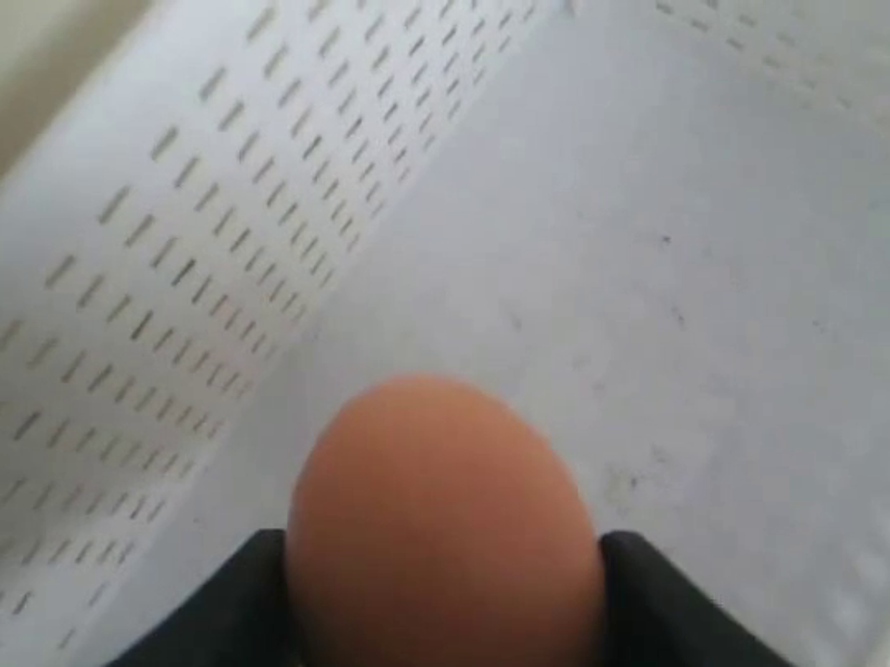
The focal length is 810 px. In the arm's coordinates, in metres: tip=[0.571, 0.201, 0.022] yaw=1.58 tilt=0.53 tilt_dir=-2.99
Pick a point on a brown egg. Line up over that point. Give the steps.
Brown egg: at (441, 545)
Going straight down, the gripper lands at: (453, 592)
Gap right in the image ~ 0.000 m
Gap up in the image ~ 0.008 m
Image right, in the arm's axes = (cos(yaw), sin(yaw)) = (cos(1.58), sin(1.58)) = (-0.009, 1.000)
Image up, in the arm's axes = (-sin(yaw), cos(yaw)) = (-1.000, -0.009)
Move = gap right * image right + gap up * image up = 0.000 * (-0.009, 1.000) + 0.008 * (-1.000, -0.009) = (-0.008, 0.000) m
New position = tip + move = (0.571, 0.201) + (-0.008, 0.000) = (0.563, 0.201) m
Length of the move = sqrt((-0.008)**2 + 0.000**2) = 0.008 m
Lined up before moving (within 0.02 m)? 0.008 < 0.02, so yes
